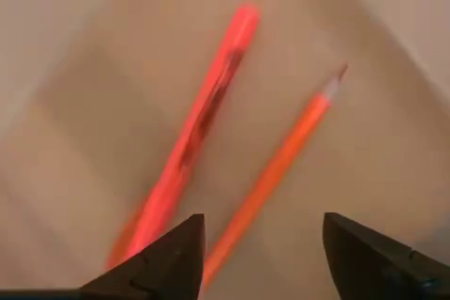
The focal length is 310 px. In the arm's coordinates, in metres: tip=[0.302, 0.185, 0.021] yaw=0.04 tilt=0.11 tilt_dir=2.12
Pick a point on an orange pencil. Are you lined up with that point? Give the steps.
Orange pencil: pixel (276, 170)
Going straight down, the gripper lands at: (261, 198)
Offset right in the image ≈ 0.007 m
Offset up in the image ≈ 0.013 m
Image right, in the arm's axes = (cos(yaw), sin(yaw)) = (cos(0.04), sin(0.04)) = (0.999, 0.040)
Image up, in the arm's axes = (-sin(yaw), cos(yaw)) = (-0.040, 0.999)
Move = offset right × image right + offset up × image up = 0.007 × (0.999, 0.040) + 0.013 × (-0.040, 0.999) = (0.006, 0.013) m
Goal = tip + move = (0.302, 0.185) + (0.006, 0.013) = (0.308, 0.198) m
Length of the move = √(0.006² + 0.013²) = 0.014 m
Lined up (within 0.02 m)? 0.014 < 0.02, so yes
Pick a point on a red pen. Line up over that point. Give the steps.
Red pen: pixel (196, 123)
Going straight down, the gripper lands at: (261, 198)
Offset right in the image ≈ -0.028 m
Offset up in the image ≈ 0.033 m
Image right, in the arm's axes = (cos(yaw), sin(yaw)) = (cos(0.04), sin(0.04)) = (0.999, 0.040)
Image up, in the arm's axes = (-sin(yaw), cos(yaw)) = (-0.040, 0.999)
Move = offset right × image right + offset up × image up = -0.028 × (0.999, 0.040) + 0.033 × (-0.040, 0.999) = (-0.029, 0.032) m
Goal = tip + move = (0.302, 0.185) + (-0.029, 0.032) = (0.273, 0.217) m
Length of the move = √((-0.029)² + 0.032²) = 0.043 m
Lined up to begin with (within 0.02 m)? 0.043 ≥ 0.02, so no
